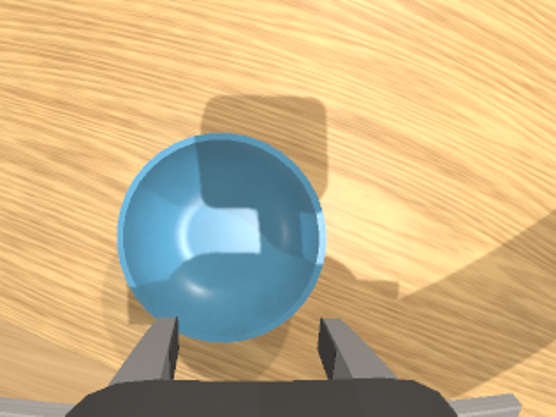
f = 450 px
Tell me the distance between the camera and pixel column 423, row 57.
Answer:
The depth is 0.217m.
How far is the bowl seen at column 222, row 236 from where the picture was taken?
Answer:
0.212m from the camera.
I'm wondering how far the bowl seen at column 222, row 236 is from pixel column 7, row 322.
Answer:
0.135m
what depth is pixel column 433, row 197 at
Answer:
About 0.218m from the camera.
